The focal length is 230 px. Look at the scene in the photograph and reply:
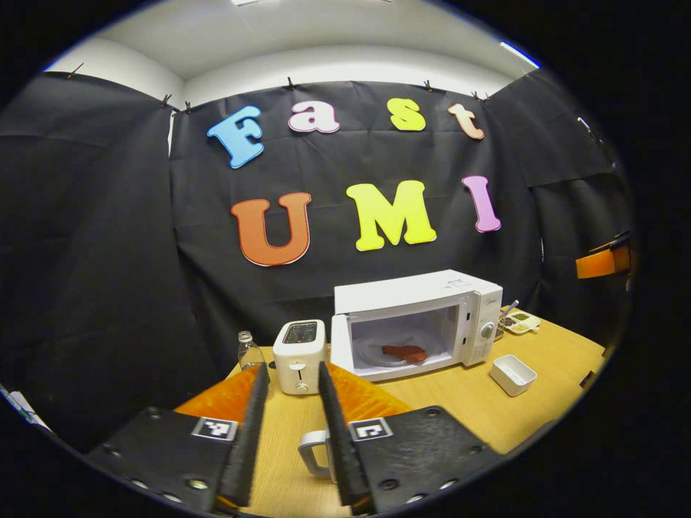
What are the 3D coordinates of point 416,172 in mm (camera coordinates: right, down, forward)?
(319, -413, 893)

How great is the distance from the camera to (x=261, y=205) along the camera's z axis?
794 mm

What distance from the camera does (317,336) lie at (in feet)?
1.654

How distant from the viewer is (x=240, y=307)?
2.536ft

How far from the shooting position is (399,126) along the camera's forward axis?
0.871 m

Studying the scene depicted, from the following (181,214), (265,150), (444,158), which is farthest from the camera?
(444,158)

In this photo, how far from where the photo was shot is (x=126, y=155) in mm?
449

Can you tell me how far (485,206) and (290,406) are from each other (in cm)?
112.6

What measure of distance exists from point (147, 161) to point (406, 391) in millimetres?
1176

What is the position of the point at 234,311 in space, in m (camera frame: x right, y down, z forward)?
(-0.417, 0.229, 0.780)

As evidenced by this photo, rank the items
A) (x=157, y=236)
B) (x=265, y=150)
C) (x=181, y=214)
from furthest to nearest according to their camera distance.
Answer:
1. (x=265, y=150)
2. (x=181, y=214)
3. (x=157, y=236)

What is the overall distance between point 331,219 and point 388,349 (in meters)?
0.545

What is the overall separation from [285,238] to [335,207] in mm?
232

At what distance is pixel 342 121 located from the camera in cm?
83.2

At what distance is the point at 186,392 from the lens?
588 millimetres

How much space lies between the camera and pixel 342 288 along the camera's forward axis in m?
0.671

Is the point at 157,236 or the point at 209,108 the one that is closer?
the point at 157,236

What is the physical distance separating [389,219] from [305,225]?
0.328 meters

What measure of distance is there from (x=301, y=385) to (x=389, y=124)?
3.712ft

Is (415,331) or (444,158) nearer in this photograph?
(415,331)

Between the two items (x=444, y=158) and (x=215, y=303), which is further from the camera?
(x=444, y=158)

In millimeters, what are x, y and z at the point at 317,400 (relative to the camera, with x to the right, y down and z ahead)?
(-48, 374, 441)

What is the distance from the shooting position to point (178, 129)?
691mm
